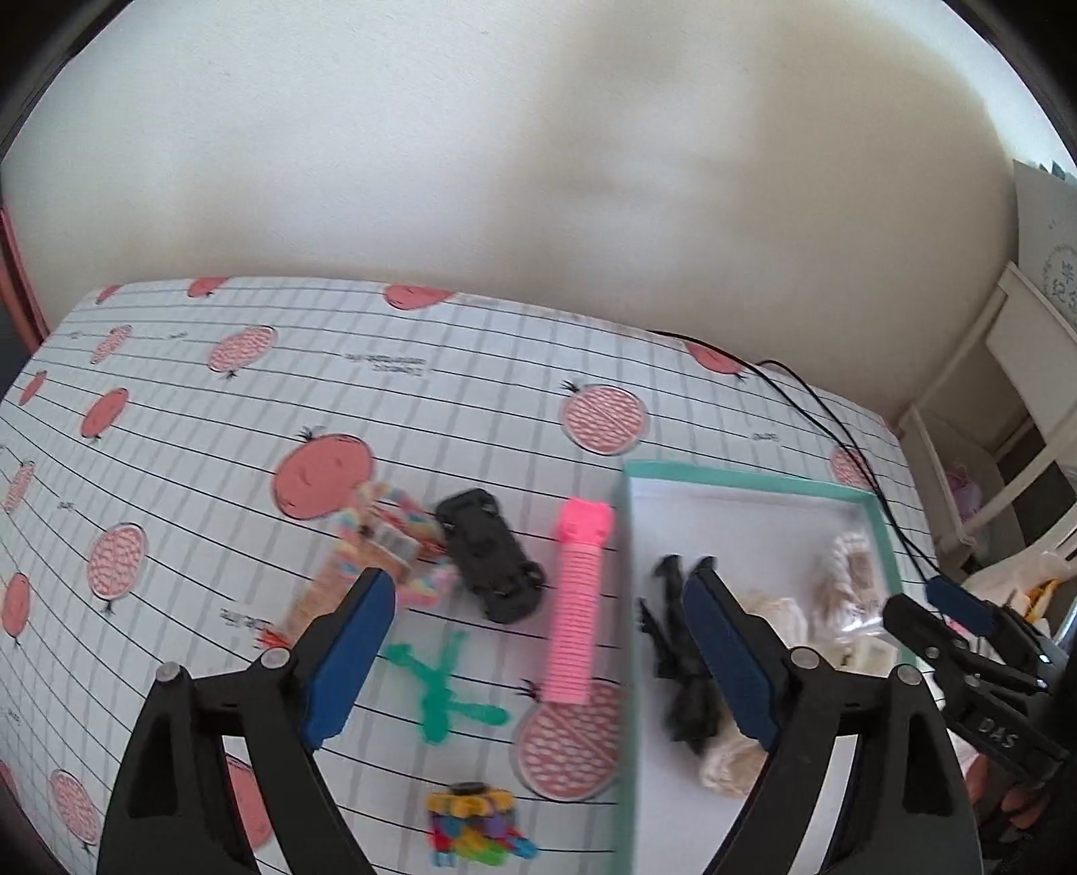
The black toy car @ [495, 569]: how long?
(A) 7.2cm
(B) 21.6cm
(C) 12.5cm
(A) 7.2cm
How wide does the black toy car @ [495, 569] measure?
(A) 0.8cm
(B) 6.5cm
(C) 3.2cm
(D) 1.6cm
(C) 3.2cm
I'd like the distance from the camera to the black toy car @ [495, 569].
(A) 40.3cm
(B) 4.5cm
(C) 9.4cm
(D) 19.4cm
(D) 19.4cm
